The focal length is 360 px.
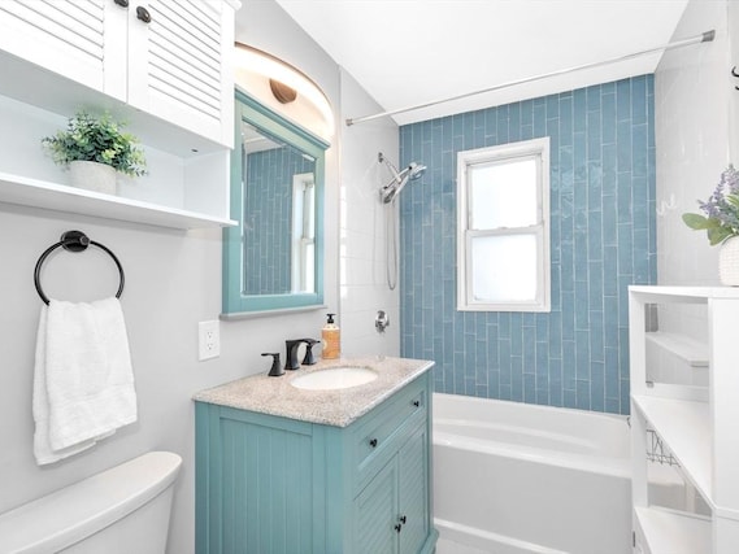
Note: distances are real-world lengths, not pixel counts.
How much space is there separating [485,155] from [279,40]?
1602 millimetres

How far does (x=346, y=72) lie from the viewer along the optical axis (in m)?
2.22

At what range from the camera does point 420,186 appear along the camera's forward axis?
2.88 m

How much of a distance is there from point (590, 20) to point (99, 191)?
222 centimetres

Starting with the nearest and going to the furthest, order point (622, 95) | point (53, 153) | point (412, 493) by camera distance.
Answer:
point (53, 153) < point (412, 493) < point (622, 95)

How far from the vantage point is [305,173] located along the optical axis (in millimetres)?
1798

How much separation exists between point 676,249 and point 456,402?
165 cm

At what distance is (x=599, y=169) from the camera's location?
7.60 feet

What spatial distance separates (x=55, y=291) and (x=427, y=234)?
7.58ft

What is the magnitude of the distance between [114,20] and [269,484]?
1272 millimetres

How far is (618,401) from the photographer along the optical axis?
2.24 m

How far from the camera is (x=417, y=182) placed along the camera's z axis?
289 centimetres

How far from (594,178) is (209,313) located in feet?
7.92

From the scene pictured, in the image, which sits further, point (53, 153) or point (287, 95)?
point (287, 95)

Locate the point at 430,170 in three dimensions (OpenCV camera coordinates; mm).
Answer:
(487, -839, 2841)

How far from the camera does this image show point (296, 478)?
1077mm

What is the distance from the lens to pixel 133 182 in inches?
42.6

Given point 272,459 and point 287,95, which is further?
point 287,95

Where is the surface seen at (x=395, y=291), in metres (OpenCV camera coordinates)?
(0.21, 0.11, 2.84)

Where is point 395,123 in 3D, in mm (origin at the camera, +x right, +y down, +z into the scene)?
(212, -1210, 2864)

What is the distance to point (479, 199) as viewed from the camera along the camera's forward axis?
9.07ft

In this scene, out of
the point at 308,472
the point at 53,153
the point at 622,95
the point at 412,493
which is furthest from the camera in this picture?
the point at 622,95
